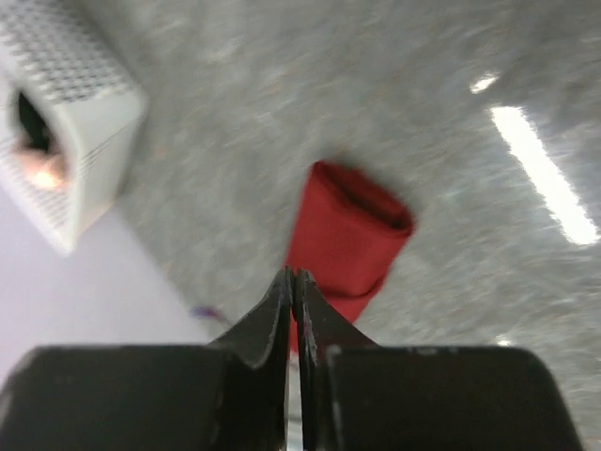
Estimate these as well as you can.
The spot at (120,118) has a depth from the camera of 37.7 centimeters.
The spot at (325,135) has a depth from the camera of 27.6 centimeters.
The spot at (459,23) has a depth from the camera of 18.7 centimeters.
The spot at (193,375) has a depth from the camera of 3.2 centimeters.
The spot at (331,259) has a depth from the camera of 31.3 centimeters.
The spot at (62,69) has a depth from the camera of 33.4 centimeters.
